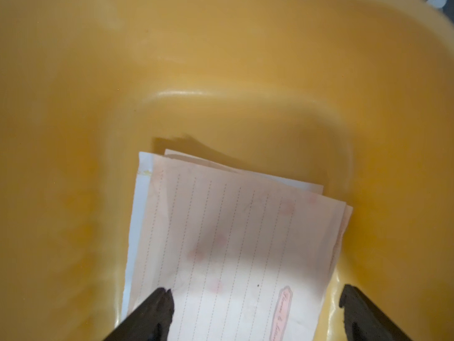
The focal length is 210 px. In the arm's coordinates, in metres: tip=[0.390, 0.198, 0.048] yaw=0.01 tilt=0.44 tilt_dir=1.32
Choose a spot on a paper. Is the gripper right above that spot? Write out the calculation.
Paper: at (240, 237)
Spot straight below the gripper: (254, 275)
Error right in the image ≈ -0.008 m
Error up in the image ≈ 0.020 m
Image right, in the arm's axes = (cos(yaw), sin(yaw)) = (cos(0.01), sin(0.01)) = (1.000, 0.010)
Image up, in the arm's axes = (-sin(yaw), cos(yaw)) = (-0.010, 1.000)
Move = error right * image right + error up * image up = -0.008 * (1.000, 0.010) + 0.020 * (-0.010, 1.000) = (-0.008, 0.020) m
Target = tip + move = (0.390, 0.198) + (-0.008, 0.020) = (0.382, 0.218) m
Length of the move = sqrt((-0.008)^2 + 0.020^2) = 0.022 m
Lined up (within 0.02 m)? 0.022 >= 0.02, so no
